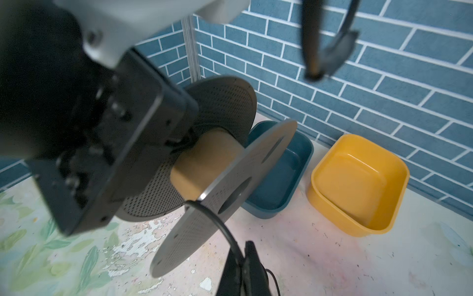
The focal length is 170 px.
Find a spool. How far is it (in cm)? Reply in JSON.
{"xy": [204, 164], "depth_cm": 15.7}
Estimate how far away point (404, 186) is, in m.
0.362
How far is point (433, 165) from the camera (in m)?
0.408
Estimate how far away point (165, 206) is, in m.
0.200
